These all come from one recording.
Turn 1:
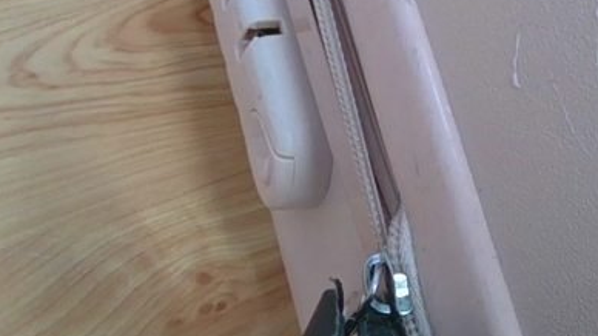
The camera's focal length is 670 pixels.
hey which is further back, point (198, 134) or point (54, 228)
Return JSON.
{"result": "point (198, 134)"}
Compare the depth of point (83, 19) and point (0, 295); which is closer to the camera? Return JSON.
{"result": "point (0, 295)"}
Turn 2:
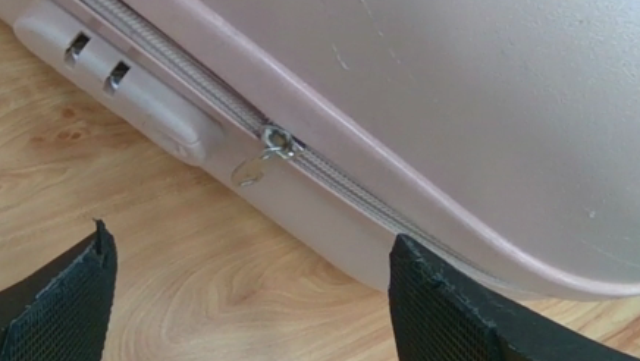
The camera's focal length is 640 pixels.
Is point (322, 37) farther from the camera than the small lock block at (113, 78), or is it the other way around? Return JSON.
{"result": "small lock block at (113, 78)"}
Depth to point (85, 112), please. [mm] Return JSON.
{"result_mm": 288}
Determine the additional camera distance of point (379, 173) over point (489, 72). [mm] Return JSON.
{"result_mm": 39}
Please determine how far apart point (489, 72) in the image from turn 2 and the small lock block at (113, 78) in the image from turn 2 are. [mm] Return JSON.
{"result_mm": 126}
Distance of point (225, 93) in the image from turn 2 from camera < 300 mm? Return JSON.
{"result": true}
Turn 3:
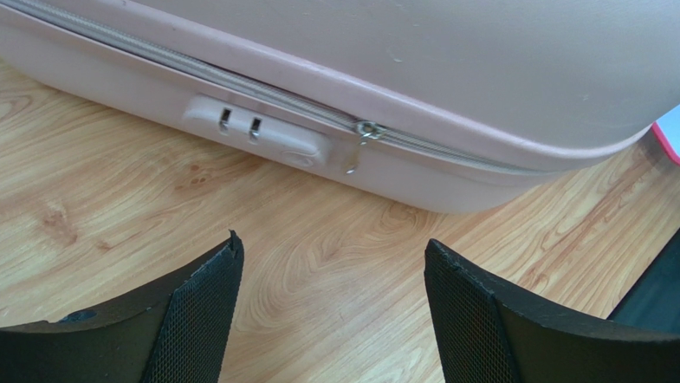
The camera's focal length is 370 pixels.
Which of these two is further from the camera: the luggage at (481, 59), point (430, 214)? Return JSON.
{"result": "point (430, 214)"}
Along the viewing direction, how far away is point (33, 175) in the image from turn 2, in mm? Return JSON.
{"result_mm": 270}
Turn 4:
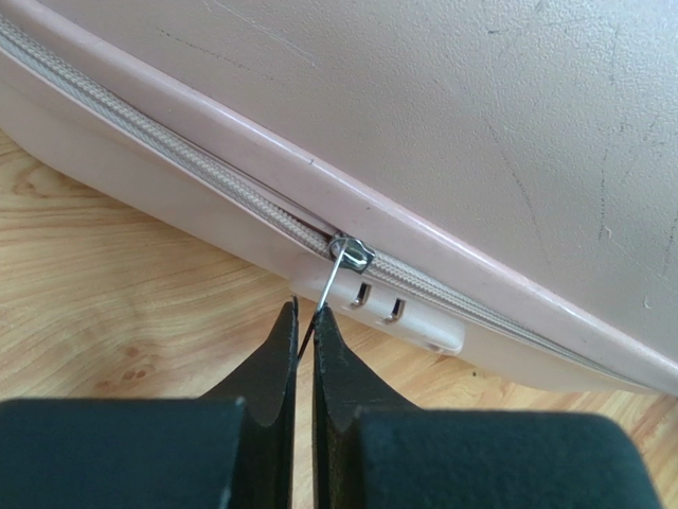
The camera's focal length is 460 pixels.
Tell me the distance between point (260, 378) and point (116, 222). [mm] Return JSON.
{"result_mm": 171}
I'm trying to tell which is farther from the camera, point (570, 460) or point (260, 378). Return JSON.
{"result": "point (260, 378)"}
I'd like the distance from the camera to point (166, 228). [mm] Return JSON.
{"result_mm": 235}
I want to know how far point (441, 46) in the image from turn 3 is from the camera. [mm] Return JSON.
{"result_mm": 143}
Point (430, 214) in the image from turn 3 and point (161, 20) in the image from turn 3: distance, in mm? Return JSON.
{"result_mm": 230}
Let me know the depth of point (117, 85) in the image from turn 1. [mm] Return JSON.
{"result_mm": 256}
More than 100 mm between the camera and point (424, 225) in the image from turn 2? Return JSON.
{"result": true}
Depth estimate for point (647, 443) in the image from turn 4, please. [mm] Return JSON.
{"result_mm": 383}
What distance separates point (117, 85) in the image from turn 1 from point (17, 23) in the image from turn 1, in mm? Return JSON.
{"result_mm": 40}
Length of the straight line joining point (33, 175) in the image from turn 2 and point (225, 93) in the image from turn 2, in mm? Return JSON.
{"result_mm": 126}
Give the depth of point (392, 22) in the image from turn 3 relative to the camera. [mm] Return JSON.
{"result_mm": 139}
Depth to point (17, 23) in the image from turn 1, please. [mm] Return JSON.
{"result_mm": 252}
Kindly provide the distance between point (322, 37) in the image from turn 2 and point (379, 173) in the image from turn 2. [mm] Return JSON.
{"result_mm": 47}
